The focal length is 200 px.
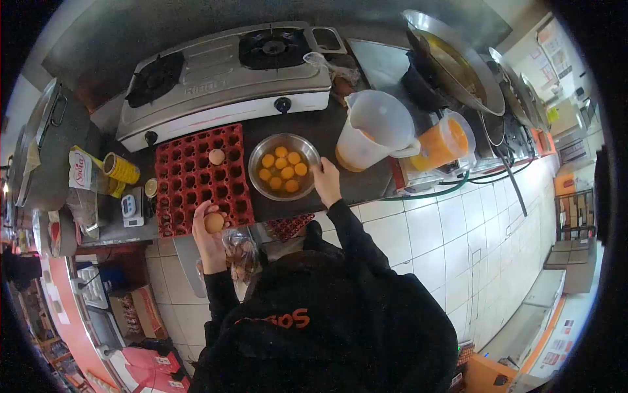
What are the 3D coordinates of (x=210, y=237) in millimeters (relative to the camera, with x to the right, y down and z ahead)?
(-185, 84, 368)

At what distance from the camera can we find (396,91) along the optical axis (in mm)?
675

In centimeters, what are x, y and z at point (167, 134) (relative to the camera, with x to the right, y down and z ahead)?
(-39.1, -17.6, 46.8)

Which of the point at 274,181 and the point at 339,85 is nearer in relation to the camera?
the point at 274,181

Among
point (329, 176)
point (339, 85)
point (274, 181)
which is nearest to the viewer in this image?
point (329, 176)

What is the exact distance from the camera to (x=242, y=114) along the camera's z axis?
1.617 ft

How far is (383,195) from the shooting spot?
57.6 centimetres

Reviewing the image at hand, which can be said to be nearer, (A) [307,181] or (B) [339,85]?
(A) [307,181]

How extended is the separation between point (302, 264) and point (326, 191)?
0.599 feet

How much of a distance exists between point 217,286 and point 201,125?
415mm

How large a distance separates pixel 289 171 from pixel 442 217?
1.643m

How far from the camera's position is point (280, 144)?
1.719 ft

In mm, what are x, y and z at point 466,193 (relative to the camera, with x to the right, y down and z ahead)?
(1690, -24, 1568)

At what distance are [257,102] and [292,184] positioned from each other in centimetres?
24.4

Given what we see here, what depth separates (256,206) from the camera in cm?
133.0

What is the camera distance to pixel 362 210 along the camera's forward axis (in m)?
1.445

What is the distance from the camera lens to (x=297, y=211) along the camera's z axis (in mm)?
1363

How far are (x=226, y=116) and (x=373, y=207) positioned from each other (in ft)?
4.074

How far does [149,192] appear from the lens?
0.498m

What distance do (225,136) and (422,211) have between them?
1588mm

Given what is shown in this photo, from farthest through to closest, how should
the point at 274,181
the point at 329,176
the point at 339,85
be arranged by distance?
the point at 339,85 > the point at 274,181 > the point at 329,176

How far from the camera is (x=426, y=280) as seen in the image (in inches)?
53.89

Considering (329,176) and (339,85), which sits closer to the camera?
(329,176)
